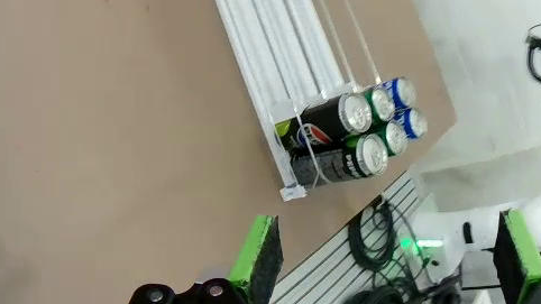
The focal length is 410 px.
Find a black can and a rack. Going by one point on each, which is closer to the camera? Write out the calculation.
Black can: at (340, 118), depth ≈ 49.8 cm
Rack: at (292, 70), depth ≈ 65.3 cm
Comparison: 49.8 < 65.3
Closer to the camera: black can
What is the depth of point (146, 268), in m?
0.393
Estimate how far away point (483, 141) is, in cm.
197.5
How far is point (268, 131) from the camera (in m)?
0.580
